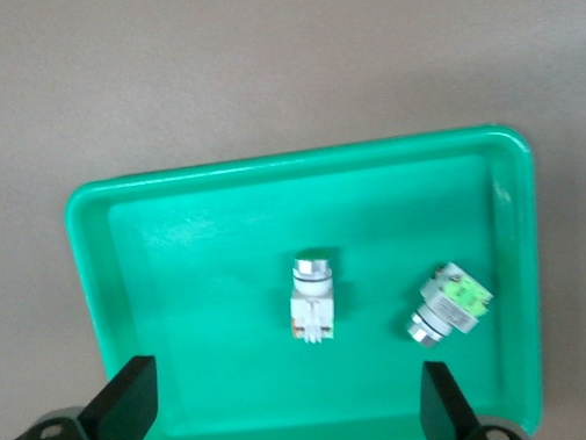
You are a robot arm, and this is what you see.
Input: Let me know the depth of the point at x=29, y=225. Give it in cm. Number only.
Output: 36.7
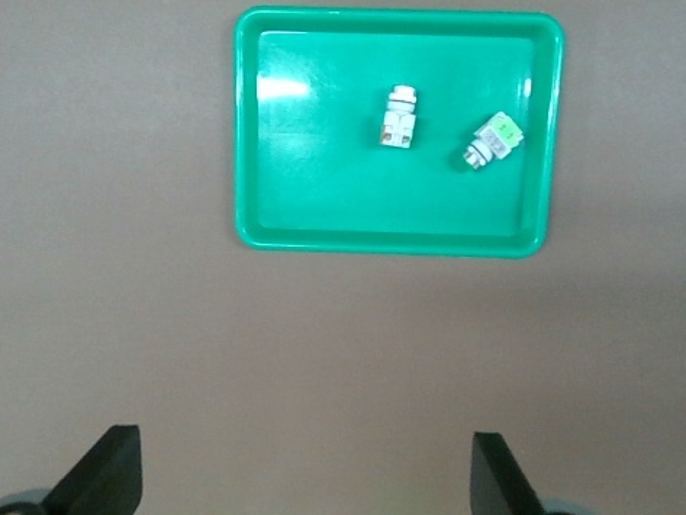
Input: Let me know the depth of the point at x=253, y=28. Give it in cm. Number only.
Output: 58.0
